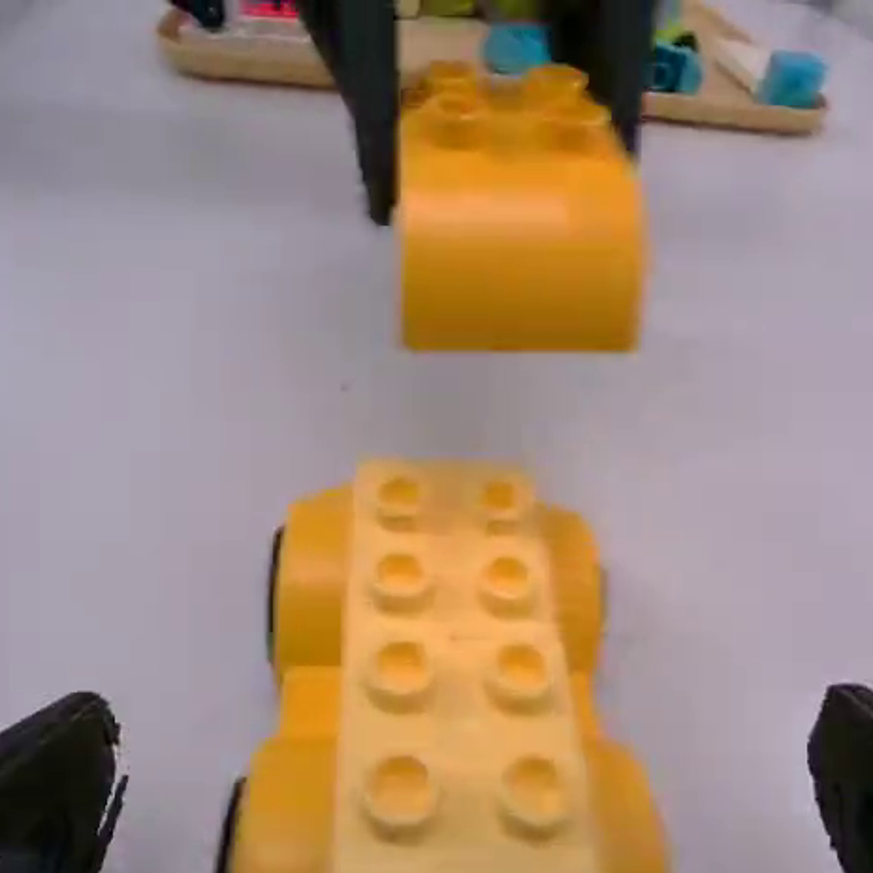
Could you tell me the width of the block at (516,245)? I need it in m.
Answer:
About 0.03 meters across.
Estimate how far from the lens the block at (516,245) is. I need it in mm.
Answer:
93 millimeters from the camera.
